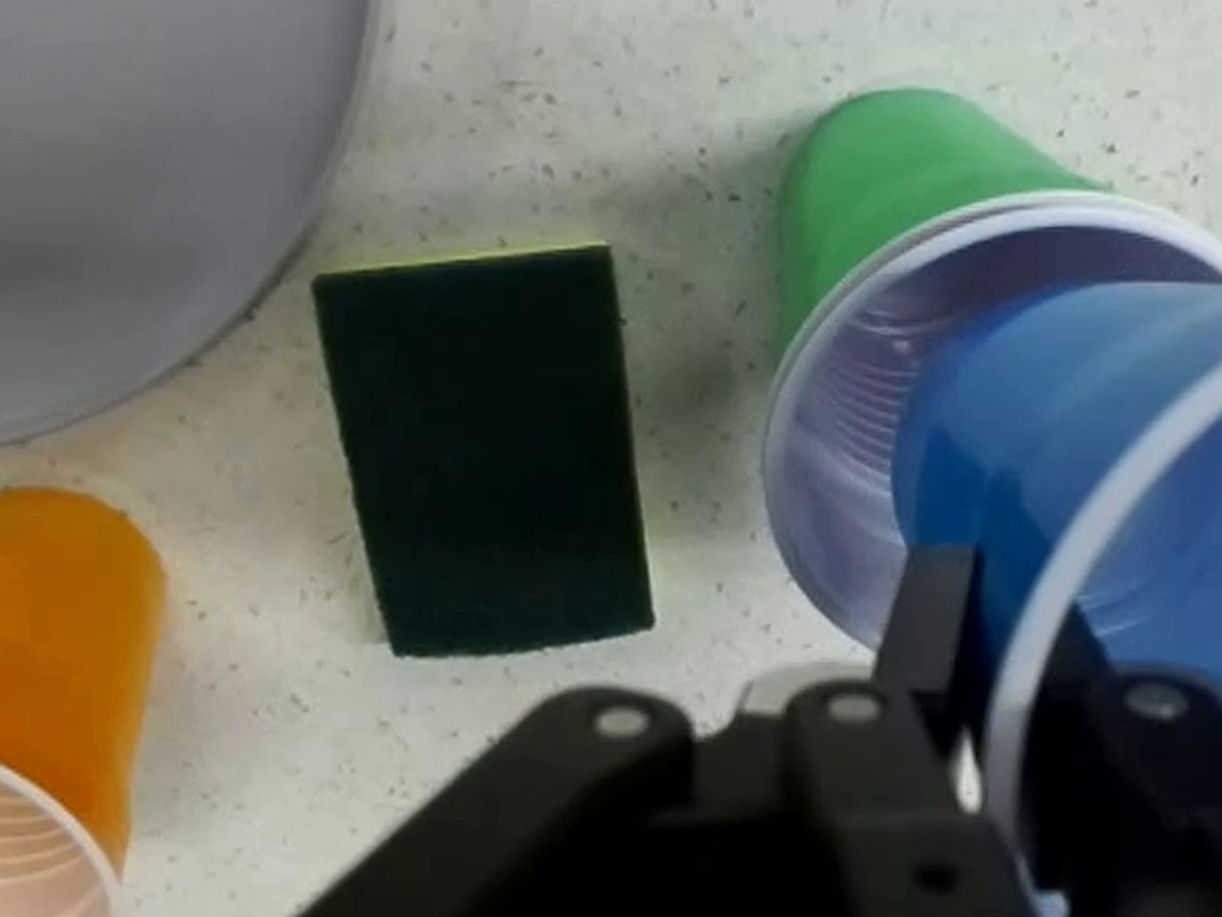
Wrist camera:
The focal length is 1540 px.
[request] Estimate the sponge at (467, 341)'s real width, not how big it looks in the image.
[reply] Looks like 2.7 inches.
